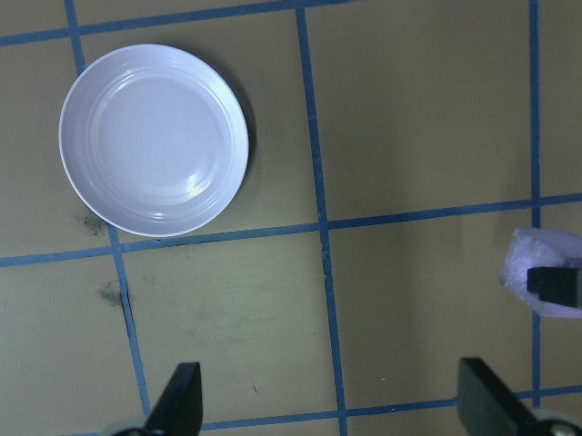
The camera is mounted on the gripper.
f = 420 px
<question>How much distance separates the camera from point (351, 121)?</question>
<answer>462 millimetres</answer>
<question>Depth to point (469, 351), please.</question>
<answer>509 millimetres</answer>
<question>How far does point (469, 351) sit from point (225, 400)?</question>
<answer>305 millimetres</answer>
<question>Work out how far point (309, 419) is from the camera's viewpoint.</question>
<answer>526 millimetres</answer>
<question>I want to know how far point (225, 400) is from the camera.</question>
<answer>523 millimetres</answer>
